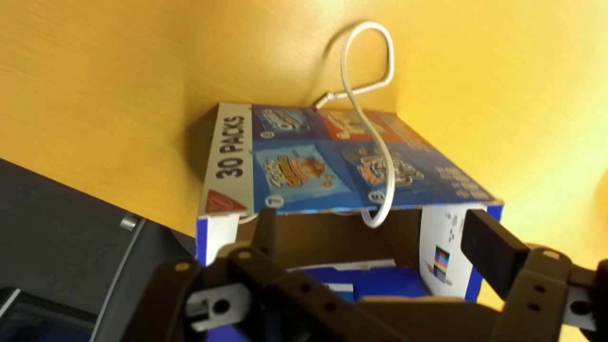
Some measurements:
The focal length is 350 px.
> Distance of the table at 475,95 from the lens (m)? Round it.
about 0.48 metres
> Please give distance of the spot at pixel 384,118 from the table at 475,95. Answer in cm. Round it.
about 14 centimetres
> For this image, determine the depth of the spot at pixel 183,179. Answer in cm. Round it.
about 50 centimetres
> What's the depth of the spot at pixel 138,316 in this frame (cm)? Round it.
about 9 centimetres
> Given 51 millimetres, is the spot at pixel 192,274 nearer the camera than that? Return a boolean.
false
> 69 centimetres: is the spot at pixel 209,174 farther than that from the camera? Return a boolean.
false
